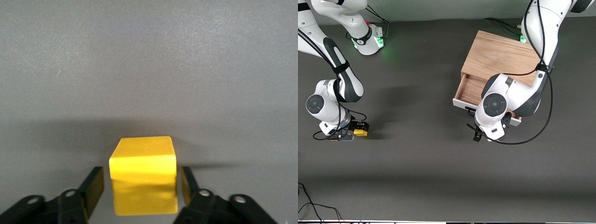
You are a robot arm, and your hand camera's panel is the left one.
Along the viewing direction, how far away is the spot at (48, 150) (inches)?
Estimated at 7.3 inches.
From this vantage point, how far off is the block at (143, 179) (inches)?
5.1 inches, roughly.
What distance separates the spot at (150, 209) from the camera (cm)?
About 13.5 centimeters.
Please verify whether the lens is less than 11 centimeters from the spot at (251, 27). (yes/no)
No
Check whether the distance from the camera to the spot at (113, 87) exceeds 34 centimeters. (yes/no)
No
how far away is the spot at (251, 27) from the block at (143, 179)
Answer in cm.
About 16.5 centimeters.
